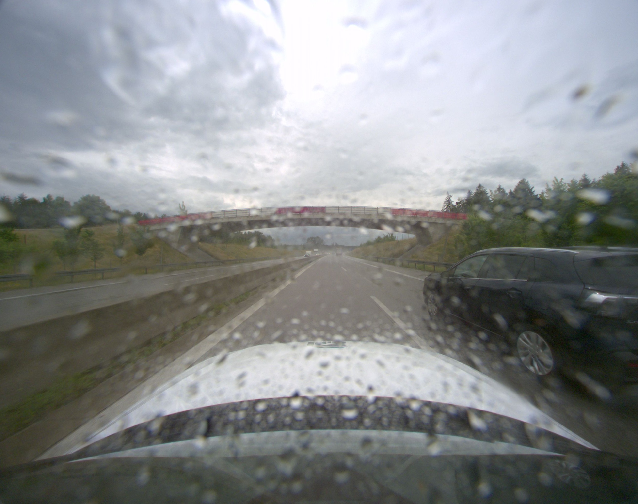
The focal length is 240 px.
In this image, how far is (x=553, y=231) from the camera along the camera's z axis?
12.5 metres

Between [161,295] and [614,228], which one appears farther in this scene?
[614,228]

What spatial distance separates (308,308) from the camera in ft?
21.3

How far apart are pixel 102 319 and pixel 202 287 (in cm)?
293

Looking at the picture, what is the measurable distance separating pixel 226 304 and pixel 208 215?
34531mm

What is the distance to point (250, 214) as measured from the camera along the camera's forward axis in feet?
121

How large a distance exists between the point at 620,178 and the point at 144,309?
17058 mm

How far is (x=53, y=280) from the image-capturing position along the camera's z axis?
1567 cm

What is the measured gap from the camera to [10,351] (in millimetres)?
2460

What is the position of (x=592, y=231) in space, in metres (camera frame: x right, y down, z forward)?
(11.65, -0.80, 10.32)

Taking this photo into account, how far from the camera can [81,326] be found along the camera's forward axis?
3217 mm

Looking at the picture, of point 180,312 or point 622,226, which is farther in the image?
point 622,226

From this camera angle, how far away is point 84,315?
3291mm

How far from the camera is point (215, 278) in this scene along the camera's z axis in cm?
707

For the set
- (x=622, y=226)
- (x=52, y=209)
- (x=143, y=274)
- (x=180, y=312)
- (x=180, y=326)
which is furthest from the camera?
(x=52, y=209)

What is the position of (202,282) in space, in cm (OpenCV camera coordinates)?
(-323, 85, 637)

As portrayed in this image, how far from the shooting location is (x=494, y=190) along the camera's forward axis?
17.3 meters

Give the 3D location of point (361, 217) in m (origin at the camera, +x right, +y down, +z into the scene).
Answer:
(5.74, -4.90, 36.26)

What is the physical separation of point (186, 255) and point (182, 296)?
37081mm

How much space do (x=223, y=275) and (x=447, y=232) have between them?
35.7 meters

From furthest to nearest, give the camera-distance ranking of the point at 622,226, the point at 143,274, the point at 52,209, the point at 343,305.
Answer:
the point at 52,209, the point at 143,274, the point at 622,226, the point at 343,305

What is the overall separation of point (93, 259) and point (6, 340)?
102 ft

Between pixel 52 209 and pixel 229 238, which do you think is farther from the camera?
pixel 229 238
